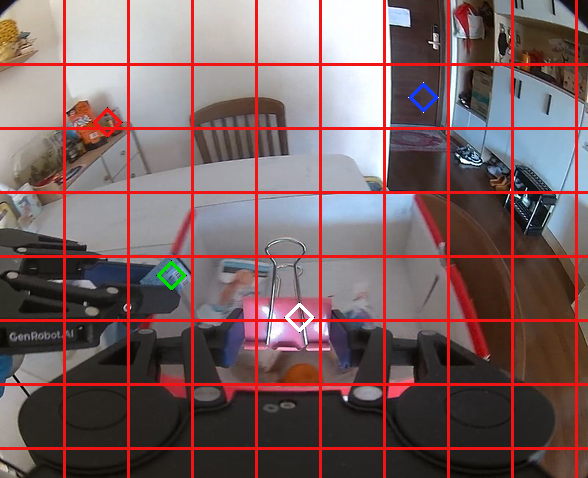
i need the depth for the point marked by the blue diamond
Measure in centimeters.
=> 236.0
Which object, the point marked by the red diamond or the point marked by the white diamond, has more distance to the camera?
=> point marked by the red diamond
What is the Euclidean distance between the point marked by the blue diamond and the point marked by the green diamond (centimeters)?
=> 317.0
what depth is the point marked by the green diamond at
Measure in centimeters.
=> 16.9
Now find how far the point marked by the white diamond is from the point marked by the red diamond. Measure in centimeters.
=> 145.4
